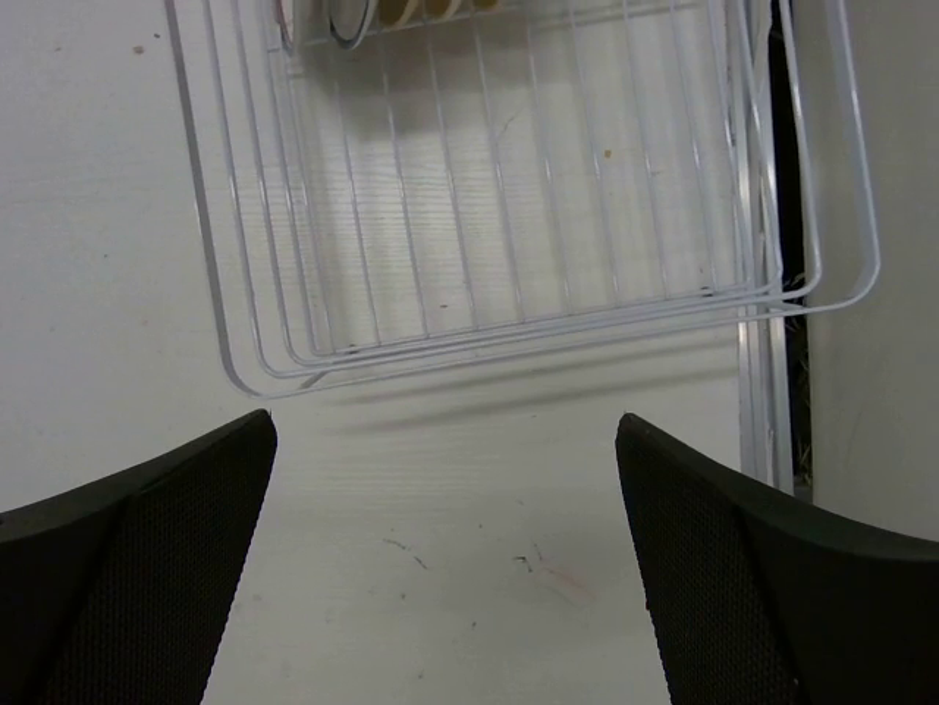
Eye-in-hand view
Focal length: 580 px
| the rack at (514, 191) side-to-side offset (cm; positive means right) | +3 |
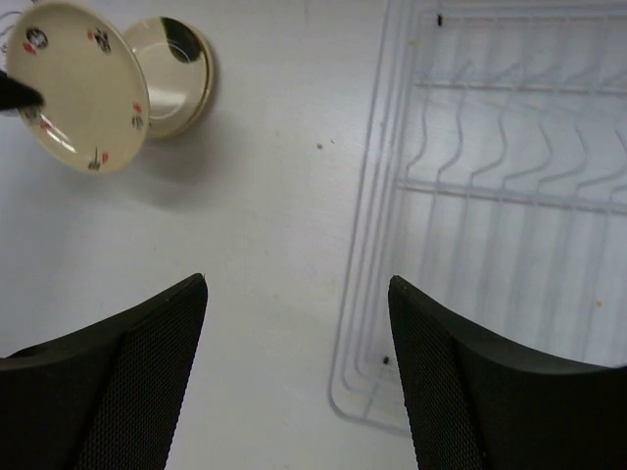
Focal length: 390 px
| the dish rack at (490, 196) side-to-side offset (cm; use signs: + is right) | +18 |
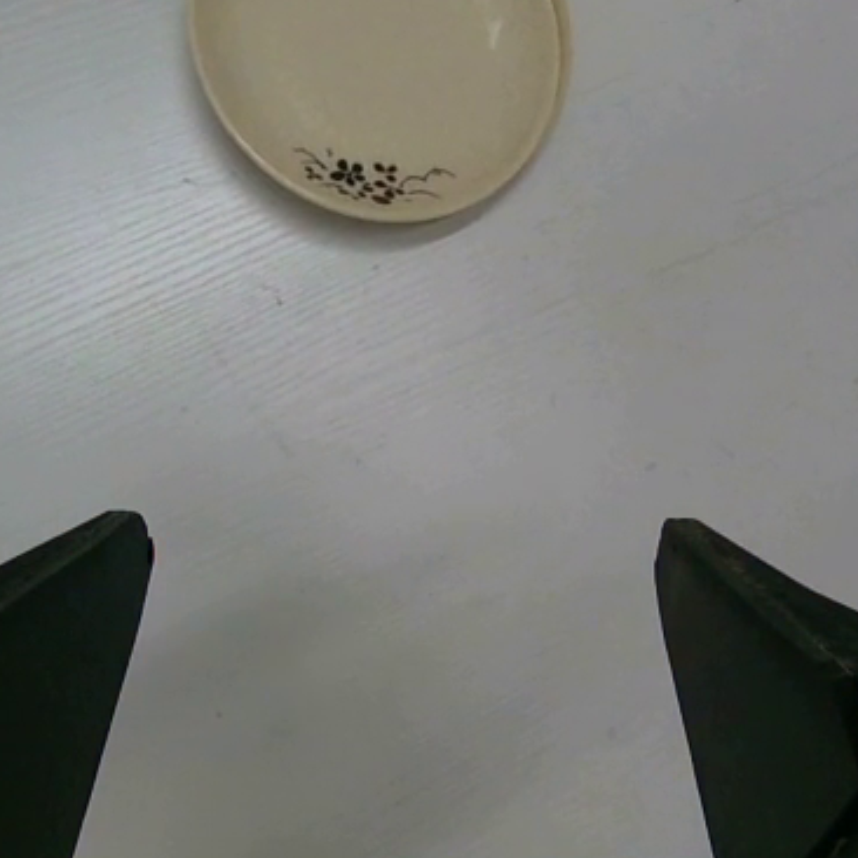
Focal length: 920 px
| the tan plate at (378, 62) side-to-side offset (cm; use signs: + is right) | -2 |
